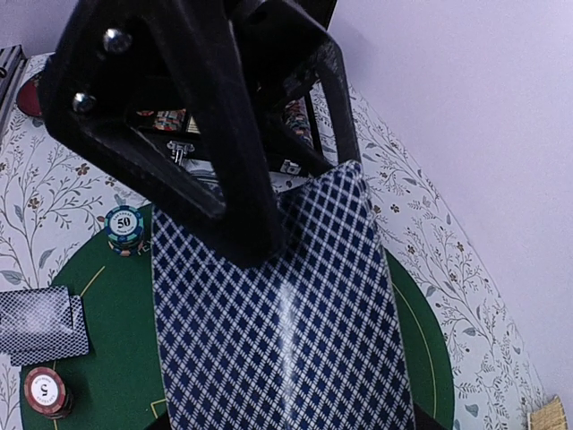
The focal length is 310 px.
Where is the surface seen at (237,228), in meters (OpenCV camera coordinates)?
(-0.011, 0.003, 0.069)

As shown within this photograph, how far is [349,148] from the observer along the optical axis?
5.42 inches

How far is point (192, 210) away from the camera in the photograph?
7.1 centimetres

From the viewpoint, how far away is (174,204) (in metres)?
0.072

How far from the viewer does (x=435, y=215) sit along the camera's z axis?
0.494 metres

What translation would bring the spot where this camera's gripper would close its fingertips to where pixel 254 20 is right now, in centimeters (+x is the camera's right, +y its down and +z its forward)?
(-1.4, -12.3, 0.3)

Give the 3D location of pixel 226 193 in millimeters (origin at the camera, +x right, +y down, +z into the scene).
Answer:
(-13, -4, 66)

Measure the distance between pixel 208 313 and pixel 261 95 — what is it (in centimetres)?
11.7

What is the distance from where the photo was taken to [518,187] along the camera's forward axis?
0.393 m

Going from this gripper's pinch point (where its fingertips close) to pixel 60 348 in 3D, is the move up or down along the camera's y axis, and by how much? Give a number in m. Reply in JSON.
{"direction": "down", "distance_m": 0.069}

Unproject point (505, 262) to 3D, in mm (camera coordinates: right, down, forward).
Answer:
(375, 85, 429)

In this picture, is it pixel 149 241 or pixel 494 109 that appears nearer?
pixel 149 241

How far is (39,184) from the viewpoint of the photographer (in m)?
0.287

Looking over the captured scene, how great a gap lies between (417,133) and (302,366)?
0.586 m

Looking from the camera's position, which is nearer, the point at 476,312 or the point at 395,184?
the point at 476,312

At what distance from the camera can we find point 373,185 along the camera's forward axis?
47.7 centimetres

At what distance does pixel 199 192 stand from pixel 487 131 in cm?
51.8

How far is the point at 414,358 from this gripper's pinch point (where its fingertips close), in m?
0.302

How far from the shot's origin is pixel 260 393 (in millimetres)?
57

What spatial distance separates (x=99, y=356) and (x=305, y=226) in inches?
10.17

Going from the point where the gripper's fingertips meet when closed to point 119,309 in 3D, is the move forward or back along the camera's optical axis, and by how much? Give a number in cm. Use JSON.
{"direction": "forward", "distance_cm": 15.8}

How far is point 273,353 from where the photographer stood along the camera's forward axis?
0.061 m

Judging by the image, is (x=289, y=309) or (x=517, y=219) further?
(x=517, y=219)

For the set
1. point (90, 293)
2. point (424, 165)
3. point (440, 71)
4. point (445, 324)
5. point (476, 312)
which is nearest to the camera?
point (90, 293)

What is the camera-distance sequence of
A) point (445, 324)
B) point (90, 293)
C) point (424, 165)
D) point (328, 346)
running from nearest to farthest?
point (328, 346)
point (90, 293)
point (445, 324)
point (424, 165)

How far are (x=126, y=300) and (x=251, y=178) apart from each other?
263mm

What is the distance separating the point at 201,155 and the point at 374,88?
0.440m
